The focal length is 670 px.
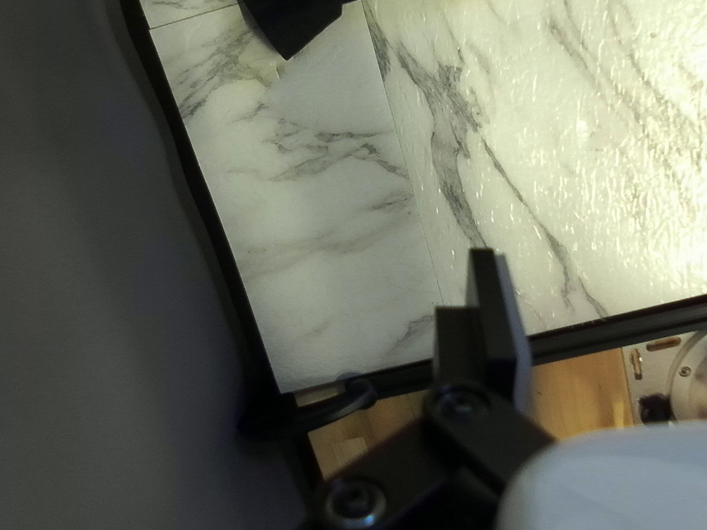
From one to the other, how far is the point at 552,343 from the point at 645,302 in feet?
0.268

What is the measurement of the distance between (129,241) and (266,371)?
0.595 feet

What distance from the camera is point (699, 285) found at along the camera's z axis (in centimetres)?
53.0

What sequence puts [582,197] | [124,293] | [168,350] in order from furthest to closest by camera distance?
1. [582,197]
2. [168,350]
3. [124,293]

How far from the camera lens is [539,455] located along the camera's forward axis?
0.282 feet

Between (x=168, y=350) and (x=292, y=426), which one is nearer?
(x=168, y=350)

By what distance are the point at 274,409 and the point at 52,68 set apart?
31.0 cm

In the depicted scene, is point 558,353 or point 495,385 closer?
point 495,385

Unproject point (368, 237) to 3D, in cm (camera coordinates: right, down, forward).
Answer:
(1.3, -2.1, 54.6)

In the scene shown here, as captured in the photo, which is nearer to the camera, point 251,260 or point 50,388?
point 50,388

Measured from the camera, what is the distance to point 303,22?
483mm

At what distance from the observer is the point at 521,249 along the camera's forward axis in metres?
0.537

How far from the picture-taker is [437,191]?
530 mm

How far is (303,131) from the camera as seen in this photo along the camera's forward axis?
52.6 centimetres

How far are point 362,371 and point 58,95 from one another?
0.307 m

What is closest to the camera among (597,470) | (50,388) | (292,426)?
(597,470)

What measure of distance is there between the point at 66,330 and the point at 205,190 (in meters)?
0.189

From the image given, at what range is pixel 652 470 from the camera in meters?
0.073

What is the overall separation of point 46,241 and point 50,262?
1.2 centimetres

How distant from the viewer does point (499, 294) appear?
127 millimetres

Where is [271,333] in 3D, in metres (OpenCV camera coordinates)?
(-0.068, 0.057, 0.581)

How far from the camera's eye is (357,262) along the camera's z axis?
1.818 ft

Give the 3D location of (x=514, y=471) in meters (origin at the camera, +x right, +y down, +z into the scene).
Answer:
(0.022, 0.028, 0.091)
